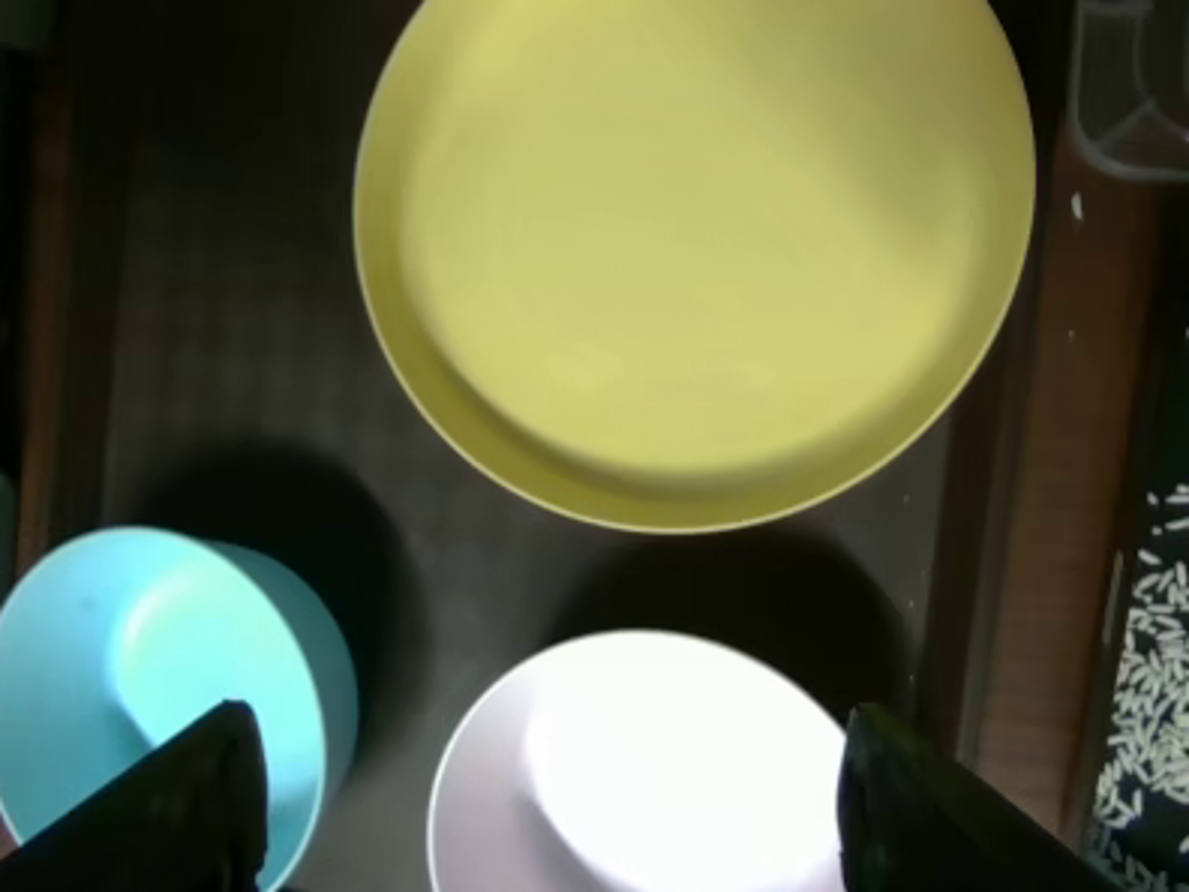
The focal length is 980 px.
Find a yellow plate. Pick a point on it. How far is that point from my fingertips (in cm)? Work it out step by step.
Where the fingertips would meet: at (538, 792), depth: about 9.5 cm
Yellow plate: at (701, 154), depth: about 28.0 cm
Forward = object depth - fingertip depth = 28.0 - 9.5 = 18.5 cm
Right of the fingertips: about 4.6 cm
Down from the fingertips: about -11.5 cm
Distance = sqrt(forward^2 + right^2 + down^2) = sqrt(18.5^2 + 4.6^2 + (-11.5)^2) = 22.3 cm
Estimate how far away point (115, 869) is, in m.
0.074
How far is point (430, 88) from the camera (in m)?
0.291
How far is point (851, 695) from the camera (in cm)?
27.3
